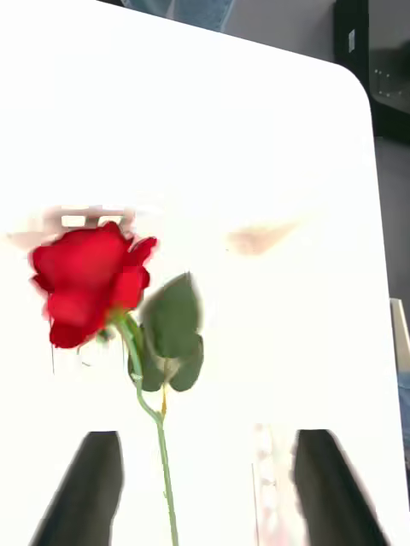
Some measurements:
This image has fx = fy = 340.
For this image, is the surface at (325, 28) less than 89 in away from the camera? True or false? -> True.
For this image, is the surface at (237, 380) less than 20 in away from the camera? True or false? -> True.
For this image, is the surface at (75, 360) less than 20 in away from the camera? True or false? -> True.
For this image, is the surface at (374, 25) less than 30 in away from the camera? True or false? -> False.
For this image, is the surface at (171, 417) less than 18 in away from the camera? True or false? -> True.
